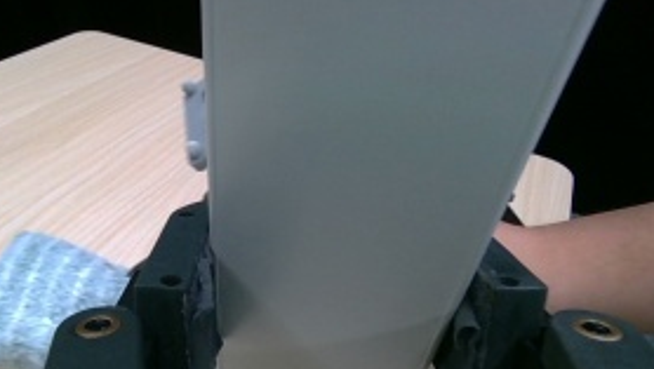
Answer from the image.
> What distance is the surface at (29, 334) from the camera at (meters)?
around 0.214 meters
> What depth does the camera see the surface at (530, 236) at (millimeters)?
around 251 millimeters
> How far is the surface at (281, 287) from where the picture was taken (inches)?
around 3.3 inches
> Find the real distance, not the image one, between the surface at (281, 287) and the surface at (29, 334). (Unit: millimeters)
around 189 millimeters
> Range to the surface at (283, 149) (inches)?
around 2.7 inches
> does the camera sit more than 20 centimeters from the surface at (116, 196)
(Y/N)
Y
